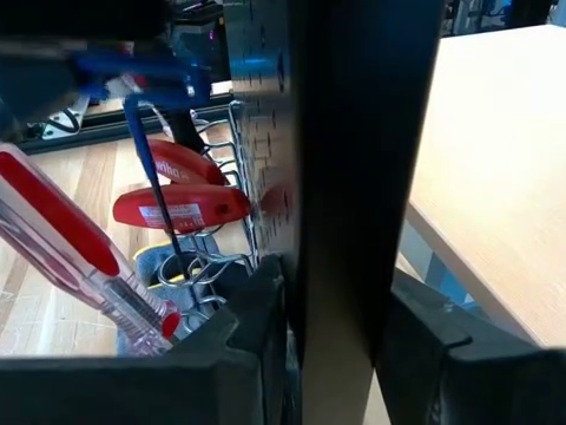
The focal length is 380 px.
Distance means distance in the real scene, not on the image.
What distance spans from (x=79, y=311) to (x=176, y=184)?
0.20 m

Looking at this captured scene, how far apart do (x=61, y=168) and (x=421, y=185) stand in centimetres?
47.7

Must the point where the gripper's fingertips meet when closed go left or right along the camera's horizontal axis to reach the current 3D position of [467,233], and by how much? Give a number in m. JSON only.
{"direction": "right", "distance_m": 0.170}

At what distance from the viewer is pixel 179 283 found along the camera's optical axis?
0.31 metres

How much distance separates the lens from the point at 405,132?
2.36 inches

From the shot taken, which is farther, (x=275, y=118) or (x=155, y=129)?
(x=155, y=129)

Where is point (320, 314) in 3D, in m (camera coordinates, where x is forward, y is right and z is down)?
(0.078, 0.008, 0.021)

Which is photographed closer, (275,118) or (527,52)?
(275,118)

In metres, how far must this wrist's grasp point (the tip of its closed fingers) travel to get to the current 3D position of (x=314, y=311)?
0.03

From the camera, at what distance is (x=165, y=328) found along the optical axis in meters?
0.15

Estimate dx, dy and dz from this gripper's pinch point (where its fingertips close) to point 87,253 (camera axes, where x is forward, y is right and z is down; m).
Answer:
(0.010, -0.072, -0.005)

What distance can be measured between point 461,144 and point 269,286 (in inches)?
19.69

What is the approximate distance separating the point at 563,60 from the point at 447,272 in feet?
2.15

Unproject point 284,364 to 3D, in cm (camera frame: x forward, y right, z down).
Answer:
(9.0, 0.0, 3.6)

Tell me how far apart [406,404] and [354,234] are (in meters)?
0.04

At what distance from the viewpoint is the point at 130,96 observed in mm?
159

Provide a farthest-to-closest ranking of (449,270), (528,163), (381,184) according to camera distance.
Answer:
(528,163) → (449,270) → (381,184)

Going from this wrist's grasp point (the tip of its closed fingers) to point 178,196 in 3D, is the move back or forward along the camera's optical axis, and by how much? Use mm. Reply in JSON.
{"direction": "forward", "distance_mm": 87}

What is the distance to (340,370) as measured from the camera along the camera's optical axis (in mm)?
88

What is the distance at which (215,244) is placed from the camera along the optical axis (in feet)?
1.20

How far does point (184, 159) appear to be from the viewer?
0.22m

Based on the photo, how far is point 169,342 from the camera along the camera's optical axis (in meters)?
0.15

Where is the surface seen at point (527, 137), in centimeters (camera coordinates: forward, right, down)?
(51.2, 33.1, -10.1)

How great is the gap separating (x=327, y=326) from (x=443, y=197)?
0.38m

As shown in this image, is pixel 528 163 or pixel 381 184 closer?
pixel 381 184

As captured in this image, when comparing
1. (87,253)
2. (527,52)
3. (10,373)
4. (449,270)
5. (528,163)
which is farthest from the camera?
(527,52)

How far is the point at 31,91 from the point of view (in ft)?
0.49
